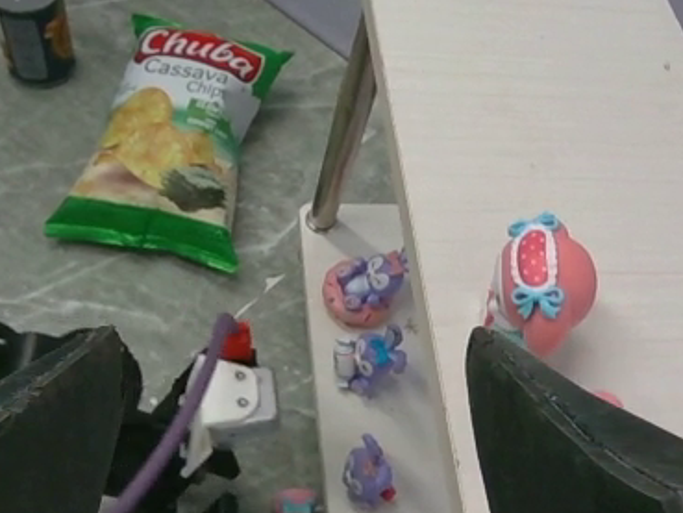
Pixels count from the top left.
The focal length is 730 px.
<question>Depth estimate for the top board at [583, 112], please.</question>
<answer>40.3 cm.</answer>
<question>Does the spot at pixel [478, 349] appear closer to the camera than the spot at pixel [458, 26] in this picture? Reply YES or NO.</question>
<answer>YES.</answer>
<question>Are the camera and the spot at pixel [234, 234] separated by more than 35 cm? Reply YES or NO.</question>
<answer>YES.</answer>
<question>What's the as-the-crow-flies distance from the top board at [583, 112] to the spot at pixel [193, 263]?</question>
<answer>42.1 cm.</answer>
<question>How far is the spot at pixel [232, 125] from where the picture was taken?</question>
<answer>71.6 cm.</answer>
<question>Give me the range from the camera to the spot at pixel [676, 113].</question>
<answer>41.5 cm.</answer>
